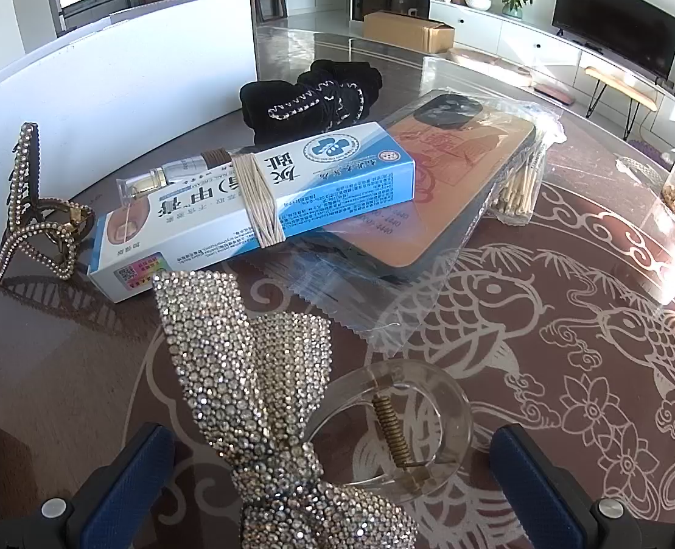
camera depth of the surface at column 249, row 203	5.6 in
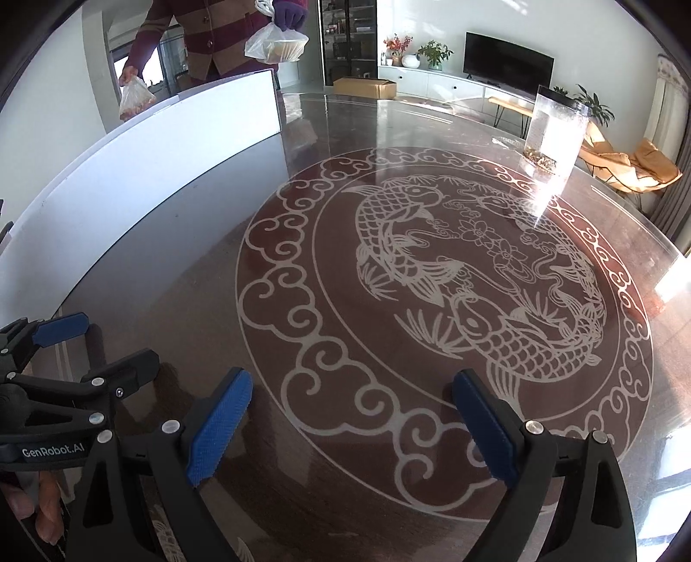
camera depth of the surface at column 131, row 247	7.5 in
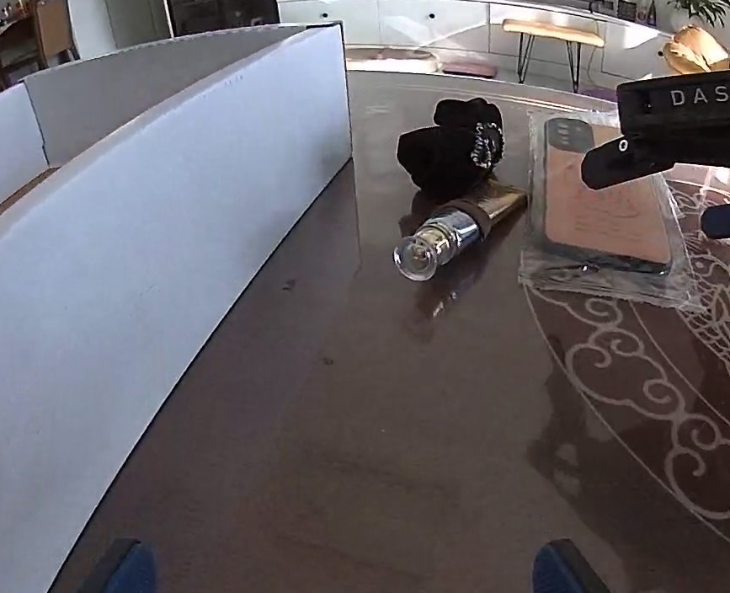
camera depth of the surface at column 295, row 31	12.0 in
